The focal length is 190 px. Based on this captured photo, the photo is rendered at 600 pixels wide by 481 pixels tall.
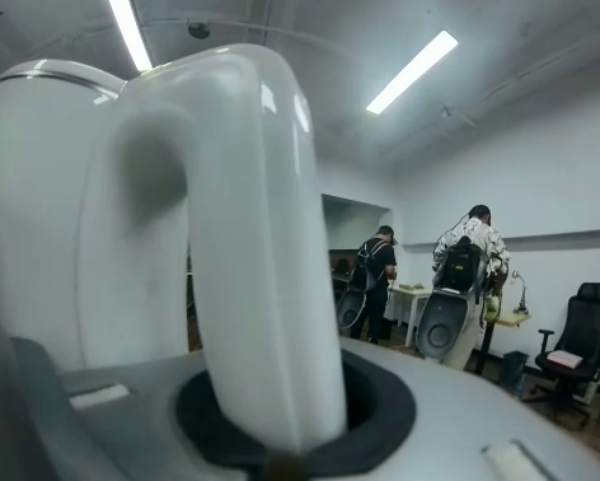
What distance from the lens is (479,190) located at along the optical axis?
6.098ft

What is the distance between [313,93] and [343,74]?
545 mm

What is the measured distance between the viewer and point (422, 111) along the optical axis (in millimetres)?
2162

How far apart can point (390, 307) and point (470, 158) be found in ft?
9.21

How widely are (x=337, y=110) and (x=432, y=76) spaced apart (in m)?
1.46

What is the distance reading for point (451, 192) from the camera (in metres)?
2.28

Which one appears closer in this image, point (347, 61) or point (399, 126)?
point (347, 61)

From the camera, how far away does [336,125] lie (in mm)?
3020

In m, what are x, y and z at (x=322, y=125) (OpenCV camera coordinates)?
(0.387, -2.024, 3.057)

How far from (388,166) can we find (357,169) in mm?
730

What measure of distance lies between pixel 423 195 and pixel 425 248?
0.88m

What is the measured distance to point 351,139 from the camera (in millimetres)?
3182

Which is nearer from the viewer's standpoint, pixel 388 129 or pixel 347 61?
pixel 347 61

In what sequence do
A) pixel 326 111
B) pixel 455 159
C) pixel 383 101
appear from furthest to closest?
pixel 326 111, pixel 455 159, pixel 383 101

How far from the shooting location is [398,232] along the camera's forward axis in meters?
3.29

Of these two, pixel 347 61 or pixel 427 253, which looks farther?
pixel 427 253

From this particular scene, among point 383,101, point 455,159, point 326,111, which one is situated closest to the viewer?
point 383,101

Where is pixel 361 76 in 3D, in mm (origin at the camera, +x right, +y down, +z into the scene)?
(783, -2090, 1941)

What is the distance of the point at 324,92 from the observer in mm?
2306

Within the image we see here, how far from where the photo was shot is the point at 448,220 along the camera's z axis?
2344 millimetres

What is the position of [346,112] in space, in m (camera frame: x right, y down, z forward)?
(0.734, -2.033, 2.667)

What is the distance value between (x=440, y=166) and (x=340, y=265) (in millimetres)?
3781

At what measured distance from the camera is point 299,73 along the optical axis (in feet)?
6.61
